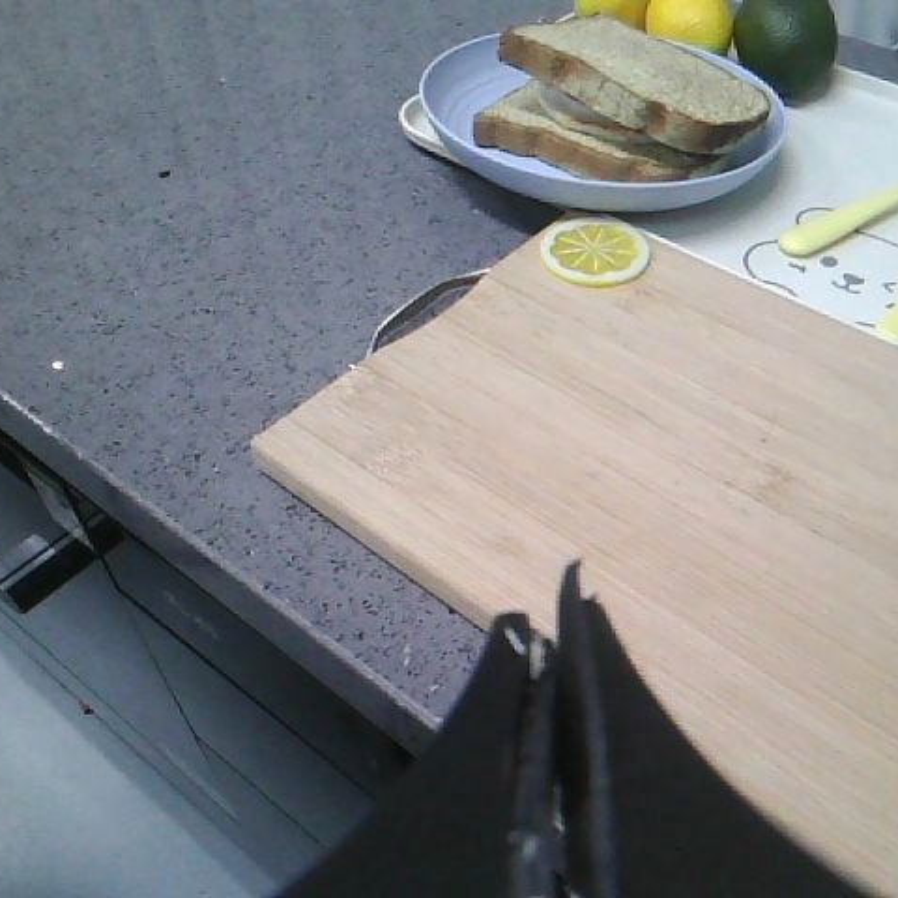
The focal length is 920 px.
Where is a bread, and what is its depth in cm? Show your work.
Location: (517, 122)
Endpoints: (486, 106), (710, 173)
Span in pixels = sqrt((710 - 486)**2 + (173 - 106)**2) = 234 px
Actual span ~ 14.2 cm
Distance from the camera = focal length * actual span / span in pixels = 920 * 14.2 / 234 = 55.8 cm
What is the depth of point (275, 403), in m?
0.429
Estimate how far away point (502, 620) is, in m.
0.110
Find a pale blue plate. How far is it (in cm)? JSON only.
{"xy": [468, 75], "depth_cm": 60.1}
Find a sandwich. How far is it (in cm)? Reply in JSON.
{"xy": [622, 103], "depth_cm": 50.3}
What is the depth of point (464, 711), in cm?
8.8
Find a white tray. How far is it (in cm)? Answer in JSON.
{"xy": [870, 131], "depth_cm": 61.7}
